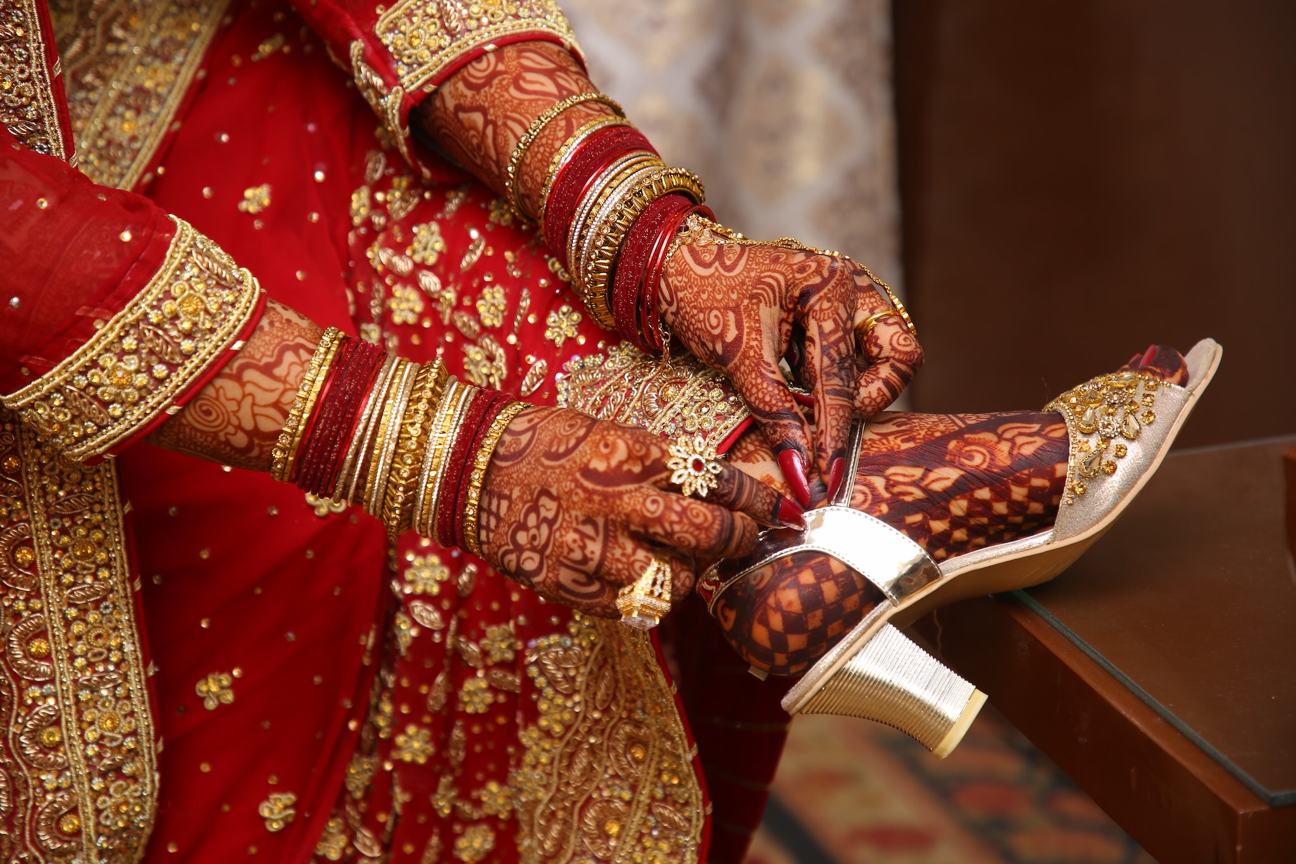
Operator: how wide the gold high heel sandal near column 924, row 584 is? Tell me briefly.
Robot: 0.09 meters
Operator: Measure the gold high heel sandal near column 924, row 584 for me, longest side. Tell me briefly.
Robot: close to 0.23 meters
Operator: Can you estimate how long the gold bangle near column 411, row 446 is? Tell me briefly.
Robot: I'd say 0.07 meters.
Operator: Measure the straight-line distance from the gold high heel sandal near column 924, row 584 to the gold bangle near column 411, row 446. Tell me briefly.
Robot: My estimate is 0.21 meters.
